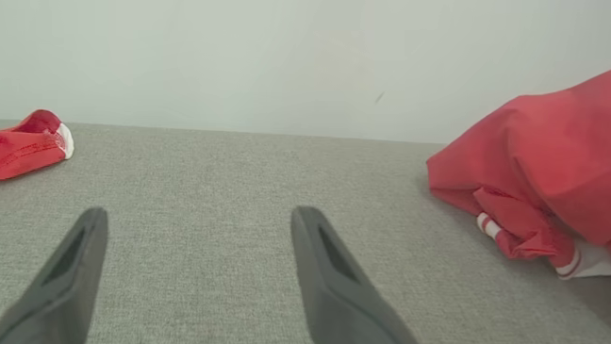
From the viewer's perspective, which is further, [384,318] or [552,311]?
[552,311]

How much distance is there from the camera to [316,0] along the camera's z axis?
1.943ft

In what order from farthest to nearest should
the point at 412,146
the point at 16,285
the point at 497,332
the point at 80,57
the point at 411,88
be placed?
1. the point at 411,88
2. the point at 80,57
3. the point at 412,146
4. the point at 497,332
5. the point at 16,285

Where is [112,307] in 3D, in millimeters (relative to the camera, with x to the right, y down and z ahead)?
(-97, 70, 215)

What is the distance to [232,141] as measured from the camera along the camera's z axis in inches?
16.92

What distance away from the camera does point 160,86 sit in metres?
0.589

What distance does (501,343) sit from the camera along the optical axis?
0.835ft

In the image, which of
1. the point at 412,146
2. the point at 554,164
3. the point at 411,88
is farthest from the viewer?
the point at 411,88

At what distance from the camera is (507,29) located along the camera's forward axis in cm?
66.3

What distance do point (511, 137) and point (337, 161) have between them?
0.140 m

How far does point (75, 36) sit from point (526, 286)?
53.5 centimetres

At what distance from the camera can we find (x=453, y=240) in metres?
0.328

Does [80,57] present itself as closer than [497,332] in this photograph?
No

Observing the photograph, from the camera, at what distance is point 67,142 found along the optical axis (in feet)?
1.158

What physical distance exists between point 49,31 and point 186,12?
0.573 feet

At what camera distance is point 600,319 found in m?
0.287

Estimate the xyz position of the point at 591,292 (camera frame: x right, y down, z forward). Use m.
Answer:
(0.168, 0.073, 0.307)

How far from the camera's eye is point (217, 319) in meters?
0.224

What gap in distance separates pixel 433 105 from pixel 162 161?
0.439m

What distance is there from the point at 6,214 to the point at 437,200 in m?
0.314

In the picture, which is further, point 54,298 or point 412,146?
point 412,146

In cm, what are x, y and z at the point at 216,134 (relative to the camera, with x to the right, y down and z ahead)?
(-8.8, -3.8, 45.2)

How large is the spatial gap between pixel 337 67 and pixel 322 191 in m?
0.316
